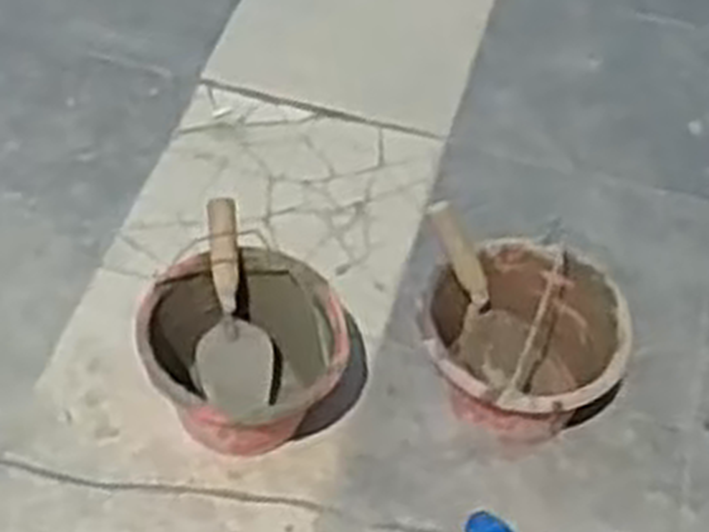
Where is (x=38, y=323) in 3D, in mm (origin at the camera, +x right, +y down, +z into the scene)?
(-415, 75, 1706)

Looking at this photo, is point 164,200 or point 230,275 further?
point 164,200

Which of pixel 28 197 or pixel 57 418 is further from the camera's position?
pixel 28 197

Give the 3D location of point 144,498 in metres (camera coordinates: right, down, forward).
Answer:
(-0.248, 0.273, 1.553)

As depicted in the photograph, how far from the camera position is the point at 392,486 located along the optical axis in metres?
1.599

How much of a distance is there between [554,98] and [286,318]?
0.733 metres

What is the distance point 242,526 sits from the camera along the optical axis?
155.0 cm

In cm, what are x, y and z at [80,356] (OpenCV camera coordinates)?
(-35.4, 11.6, 167.6)

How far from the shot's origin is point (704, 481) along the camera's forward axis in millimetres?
1678

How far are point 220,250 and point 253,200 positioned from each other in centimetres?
30.1

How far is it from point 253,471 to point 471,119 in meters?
0.647

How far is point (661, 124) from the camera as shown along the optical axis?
206.9cm

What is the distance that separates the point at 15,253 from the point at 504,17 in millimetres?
935

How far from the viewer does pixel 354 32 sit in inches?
82.87

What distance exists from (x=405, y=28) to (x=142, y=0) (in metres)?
0.429

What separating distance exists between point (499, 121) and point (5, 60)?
2.498 feet

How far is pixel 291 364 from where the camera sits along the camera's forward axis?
1673 millimetres

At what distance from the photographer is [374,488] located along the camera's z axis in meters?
1.605

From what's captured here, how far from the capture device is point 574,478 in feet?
5.356

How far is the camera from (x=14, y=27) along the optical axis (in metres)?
2.030
